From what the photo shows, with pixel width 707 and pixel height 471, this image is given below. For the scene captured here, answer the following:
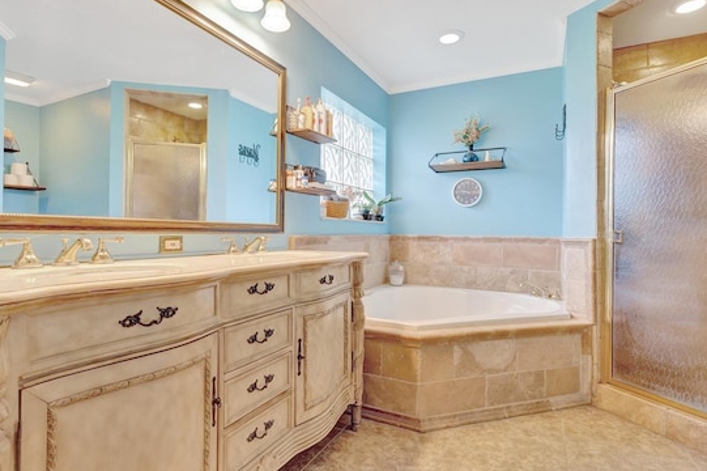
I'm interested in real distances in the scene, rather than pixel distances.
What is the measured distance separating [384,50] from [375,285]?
1.98m

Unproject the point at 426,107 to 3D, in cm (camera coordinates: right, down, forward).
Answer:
(70, -124, 366)

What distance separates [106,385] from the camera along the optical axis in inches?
34.4

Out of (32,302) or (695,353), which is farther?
(695,353)

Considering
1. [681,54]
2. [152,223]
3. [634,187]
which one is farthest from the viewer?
[681,54]

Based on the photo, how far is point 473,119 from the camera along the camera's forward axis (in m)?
3.43

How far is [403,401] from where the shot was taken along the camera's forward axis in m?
2.09

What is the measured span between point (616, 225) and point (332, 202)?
1801mm

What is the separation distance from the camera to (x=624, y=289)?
2312 mm

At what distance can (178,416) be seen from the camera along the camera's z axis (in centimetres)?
104

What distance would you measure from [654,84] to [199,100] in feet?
8.00

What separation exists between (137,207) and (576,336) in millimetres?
2539

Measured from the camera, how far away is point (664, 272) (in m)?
2.11

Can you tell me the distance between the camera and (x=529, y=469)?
1.73 metres

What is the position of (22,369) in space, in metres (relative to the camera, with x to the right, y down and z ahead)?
(-0.66, 0.27, 0.73)

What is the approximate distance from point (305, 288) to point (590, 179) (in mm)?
2007

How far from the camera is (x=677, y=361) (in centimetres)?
205

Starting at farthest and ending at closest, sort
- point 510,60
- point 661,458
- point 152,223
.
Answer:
point 510,60
point 661,458
point 152,223

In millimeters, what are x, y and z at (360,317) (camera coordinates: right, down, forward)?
(31, 426, 1980)

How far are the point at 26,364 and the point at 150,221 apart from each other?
0.88 meters

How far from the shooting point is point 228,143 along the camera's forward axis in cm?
187

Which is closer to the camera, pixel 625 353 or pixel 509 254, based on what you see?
pixel 625 353

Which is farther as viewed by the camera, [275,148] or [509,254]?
[509,254]
